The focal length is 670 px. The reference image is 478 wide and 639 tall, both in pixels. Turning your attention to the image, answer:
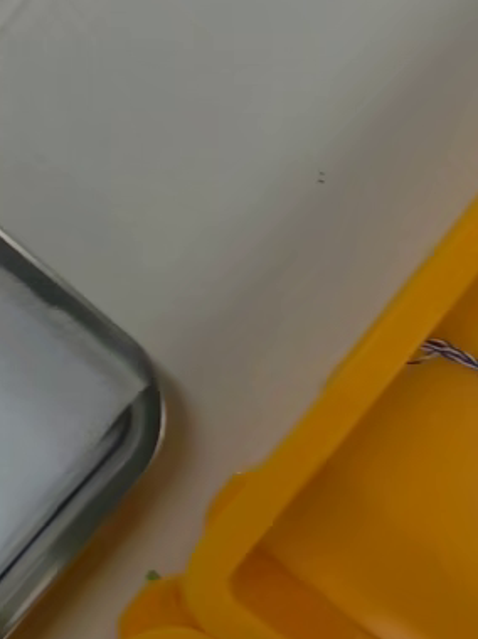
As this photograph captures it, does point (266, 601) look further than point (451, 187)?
No

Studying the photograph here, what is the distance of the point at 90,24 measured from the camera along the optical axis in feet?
0.94

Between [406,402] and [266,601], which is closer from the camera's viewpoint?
[266,601]

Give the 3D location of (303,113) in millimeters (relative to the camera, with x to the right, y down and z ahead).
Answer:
(28, -88, 292)

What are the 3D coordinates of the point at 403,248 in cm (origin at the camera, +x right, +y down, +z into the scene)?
(7.3, -3.1, 29.5)

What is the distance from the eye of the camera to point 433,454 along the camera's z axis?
0.29 meters

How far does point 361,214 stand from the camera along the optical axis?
11.58 inches

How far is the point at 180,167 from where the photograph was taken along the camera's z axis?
291 mm

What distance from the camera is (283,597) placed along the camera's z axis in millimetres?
262

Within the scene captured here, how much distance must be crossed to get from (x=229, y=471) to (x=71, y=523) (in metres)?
0.07

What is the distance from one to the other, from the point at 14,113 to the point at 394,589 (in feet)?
0.87

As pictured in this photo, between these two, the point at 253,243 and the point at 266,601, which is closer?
the point at 266,601

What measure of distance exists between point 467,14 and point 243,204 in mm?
131

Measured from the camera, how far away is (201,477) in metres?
0.29

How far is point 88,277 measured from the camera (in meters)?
0.29

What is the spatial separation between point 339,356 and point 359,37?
139mm

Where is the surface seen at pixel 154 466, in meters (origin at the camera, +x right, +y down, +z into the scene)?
(-0.037, 0.065, 0.291)

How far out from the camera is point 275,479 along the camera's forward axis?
227 mm

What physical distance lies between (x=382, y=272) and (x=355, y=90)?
80 millimetres

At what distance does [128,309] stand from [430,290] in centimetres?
12.9

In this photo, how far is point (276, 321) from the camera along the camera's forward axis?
293 mm
